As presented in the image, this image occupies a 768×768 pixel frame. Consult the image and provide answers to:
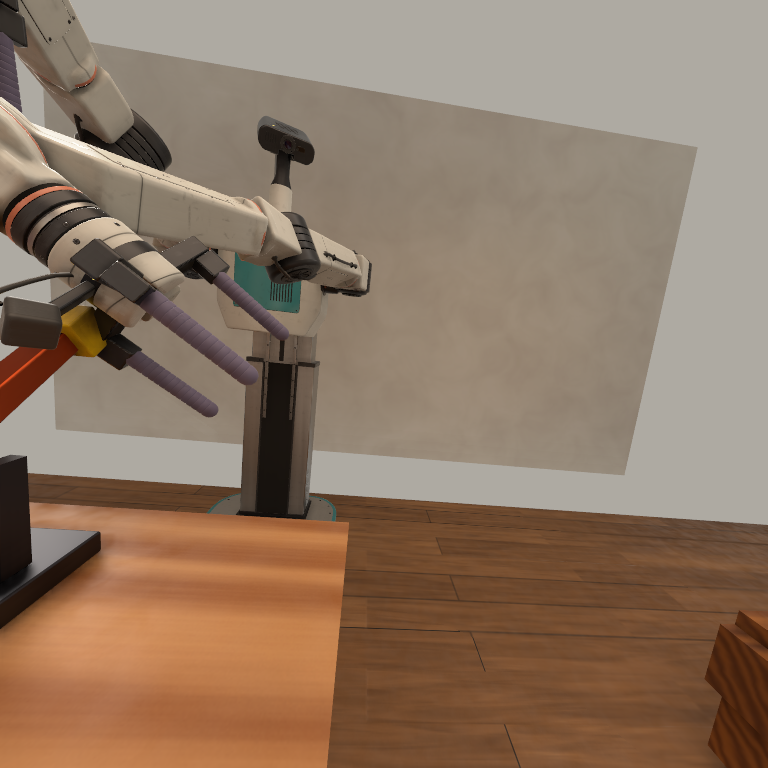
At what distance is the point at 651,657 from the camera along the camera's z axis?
1037 millimetres

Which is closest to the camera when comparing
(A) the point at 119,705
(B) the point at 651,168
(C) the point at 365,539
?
(A) the point at 119,705

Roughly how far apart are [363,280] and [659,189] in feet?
10.324

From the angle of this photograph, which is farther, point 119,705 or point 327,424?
point 327,424

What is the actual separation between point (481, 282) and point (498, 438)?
1372mm

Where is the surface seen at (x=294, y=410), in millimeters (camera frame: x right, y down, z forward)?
(-334, 99, 1111)

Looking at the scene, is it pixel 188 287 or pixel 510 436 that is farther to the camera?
pixel 510 436

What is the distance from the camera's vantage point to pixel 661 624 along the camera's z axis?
1179 millimetres

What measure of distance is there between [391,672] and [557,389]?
2471 millimetres

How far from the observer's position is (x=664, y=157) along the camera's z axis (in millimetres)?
2444

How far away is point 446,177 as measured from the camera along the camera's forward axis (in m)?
2.362

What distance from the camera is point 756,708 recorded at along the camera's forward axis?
662 mm

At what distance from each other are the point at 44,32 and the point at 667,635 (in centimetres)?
216.6

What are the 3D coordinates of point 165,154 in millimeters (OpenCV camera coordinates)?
(-405, -426, 553)

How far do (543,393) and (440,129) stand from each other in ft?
7.571

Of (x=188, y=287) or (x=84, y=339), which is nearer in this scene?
(x=84, y=339)

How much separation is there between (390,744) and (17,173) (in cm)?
119.5

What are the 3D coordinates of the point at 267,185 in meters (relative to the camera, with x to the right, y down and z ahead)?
(-0.895, -1.526, 2.291)

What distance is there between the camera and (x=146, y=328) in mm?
2379

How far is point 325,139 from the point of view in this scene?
227.2 centimetres

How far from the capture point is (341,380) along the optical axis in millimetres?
2531

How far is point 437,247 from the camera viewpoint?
243.1cm

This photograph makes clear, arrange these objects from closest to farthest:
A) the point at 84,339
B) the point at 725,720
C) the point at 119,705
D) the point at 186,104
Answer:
1. the point at 119,705
2. the point at 84,339
3. the point at 725,720
4. the point at 186,104
